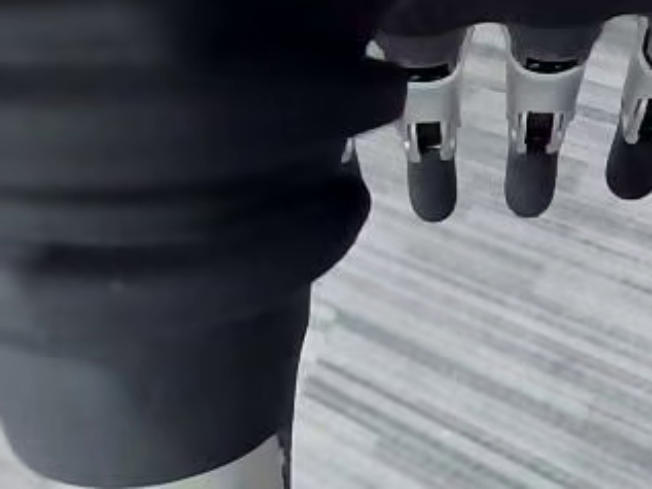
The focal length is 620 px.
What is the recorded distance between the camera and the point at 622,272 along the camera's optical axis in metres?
0.56

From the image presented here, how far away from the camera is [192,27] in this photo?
4.9 cm

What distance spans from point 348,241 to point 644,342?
55.5cm

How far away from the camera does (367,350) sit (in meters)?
0.66

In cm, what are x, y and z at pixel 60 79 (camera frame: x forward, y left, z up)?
(4.9, 1.8, 1.1)

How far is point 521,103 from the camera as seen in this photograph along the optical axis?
169 millimetres

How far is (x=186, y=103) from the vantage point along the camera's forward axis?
5.1cm

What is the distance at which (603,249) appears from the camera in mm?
577

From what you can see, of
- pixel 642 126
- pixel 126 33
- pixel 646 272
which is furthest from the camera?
pixel 646 272

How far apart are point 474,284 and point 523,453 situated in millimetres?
179

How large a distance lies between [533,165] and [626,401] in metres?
0.43

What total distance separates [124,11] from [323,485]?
25.31 inches

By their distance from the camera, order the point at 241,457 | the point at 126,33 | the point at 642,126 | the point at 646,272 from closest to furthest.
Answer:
the point at 126,33 → the point at 241,457 → the point at 642,126 → the point at 646,272

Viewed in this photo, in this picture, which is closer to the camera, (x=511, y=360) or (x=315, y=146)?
(x=315, y=146)

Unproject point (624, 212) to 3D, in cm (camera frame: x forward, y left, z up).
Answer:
(57.8, -28.8, 3.4)

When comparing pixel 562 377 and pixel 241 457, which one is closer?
pixel 241 457

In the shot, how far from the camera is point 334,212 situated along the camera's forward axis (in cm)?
6.5

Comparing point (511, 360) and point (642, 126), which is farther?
point (511, 360)

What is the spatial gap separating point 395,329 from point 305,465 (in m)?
0.18

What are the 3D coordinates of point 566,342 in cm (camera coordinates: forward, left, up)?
(56.5, -23.0, -9.1)

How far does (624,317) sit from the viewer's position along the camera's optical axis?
21.57 inches

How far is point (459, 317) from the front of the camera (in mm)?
623

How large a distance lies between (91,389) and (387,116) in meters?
0.04
